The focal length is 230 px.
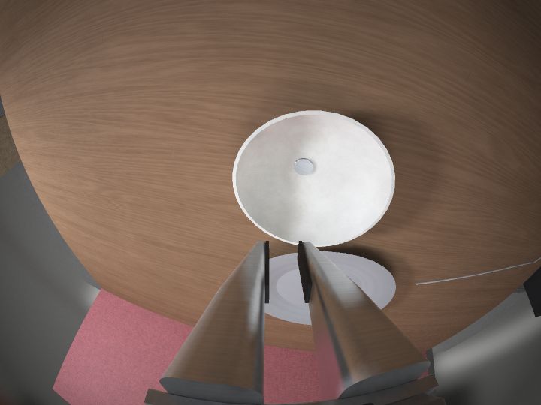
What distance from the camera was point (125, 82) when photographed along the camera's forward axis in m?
0.182

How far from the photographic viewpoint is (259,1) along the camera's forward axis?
0.416 feet

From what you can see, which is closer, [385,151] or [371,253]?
[385,151]

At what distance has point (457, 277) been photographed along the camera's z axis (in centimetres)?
28.3

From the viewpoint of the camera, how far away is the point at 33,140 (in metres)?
0.254

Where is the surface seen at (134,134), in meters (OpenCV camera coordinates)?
(-0.157, -0.078, 0.222)

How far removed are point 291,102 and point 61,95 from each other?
31.3 cm

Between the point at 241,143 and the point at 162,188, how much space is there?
129mm

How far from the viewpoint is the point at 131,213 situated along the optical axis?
1.029 ft

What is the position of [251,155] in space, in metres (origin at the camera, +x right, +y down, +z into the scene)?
(-0.016, -0.040, 0.193)

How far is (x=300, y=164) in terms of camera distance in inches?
8.20

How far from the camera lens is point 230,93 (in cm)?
18.1

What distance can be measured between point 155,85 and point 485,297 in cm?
69.7

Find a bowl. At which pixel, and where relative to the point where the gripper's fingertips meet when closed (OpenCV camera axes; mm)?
(321,195), offset (45, -35, 97)

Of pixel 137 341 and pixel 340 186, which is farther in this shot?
pixel 137 341

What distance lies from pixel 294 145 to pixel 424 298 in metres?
0.379

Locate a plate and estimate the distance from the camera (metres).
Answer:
[291, 290], 0.359 metres

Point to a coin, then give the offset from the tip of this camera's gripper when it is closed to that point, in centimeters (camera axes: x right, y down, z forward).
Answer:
(303, 166), offset (2.4, -6.1, 7.8)

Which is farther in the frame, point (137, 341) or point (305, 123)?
point (137, 341)

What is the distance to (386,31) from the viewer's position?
124 millimetres
